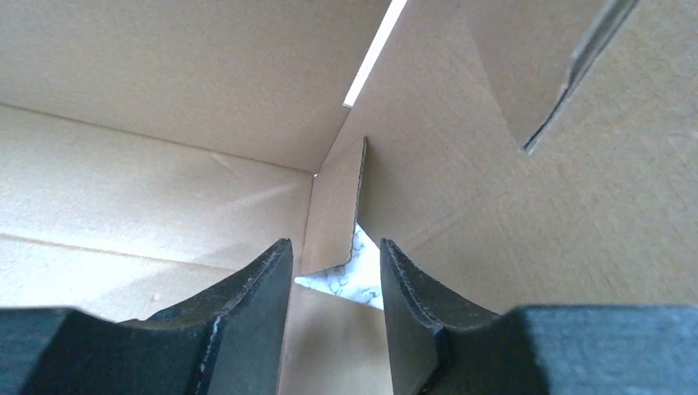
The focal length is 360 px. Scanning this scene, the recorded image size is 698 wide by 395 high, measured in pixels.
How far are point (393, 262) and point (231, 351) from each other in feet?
0.191

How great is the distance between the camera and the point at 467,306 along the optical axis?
8.0 cm

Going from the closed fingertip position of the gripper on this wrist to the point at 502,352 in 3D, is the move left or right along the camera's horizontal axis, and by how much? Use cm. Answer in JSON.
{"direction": "right", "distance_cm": 2.5}

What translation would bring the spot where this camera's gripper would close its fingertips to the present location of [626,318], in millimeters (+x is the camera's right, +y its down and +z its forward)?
(33, -8, -115)

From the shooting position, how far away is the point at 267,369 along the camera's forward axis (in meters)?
0.106

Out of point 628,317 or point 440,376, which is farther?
point 440,376

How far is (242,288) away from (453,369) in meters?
0.058

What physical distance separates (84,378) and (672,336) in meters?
0.059

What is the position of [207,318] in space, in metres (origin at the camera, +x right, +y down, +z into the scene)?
(-0.029, 0.023, 0.071)

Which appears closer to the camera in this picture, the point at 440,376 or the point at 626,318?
the point at 626,318

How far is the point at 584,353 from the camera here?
0.032 metres

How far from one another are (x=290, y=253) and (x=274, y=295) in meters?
0.033

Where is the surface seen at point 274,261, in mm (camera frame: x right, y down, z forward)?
(-26, 20, 117)

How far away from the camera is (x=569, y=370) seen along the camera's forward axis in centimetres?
3.1

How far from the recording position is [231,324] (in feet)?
0.244

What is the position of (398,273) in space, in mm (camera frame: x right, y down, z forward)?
(14, 21, 104)

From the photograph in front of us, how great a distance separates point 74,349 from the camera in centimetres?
3.7

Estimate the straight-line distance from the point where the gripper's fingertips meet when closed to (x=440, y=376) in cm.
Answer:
9.3

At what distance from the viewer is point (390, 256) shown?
0.124m

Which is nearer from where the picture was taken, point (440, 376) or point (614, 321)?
point (614, 321)

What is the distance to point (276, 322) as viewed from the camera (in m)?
0.120

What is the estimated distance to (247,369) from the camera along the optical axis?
0.285 feet
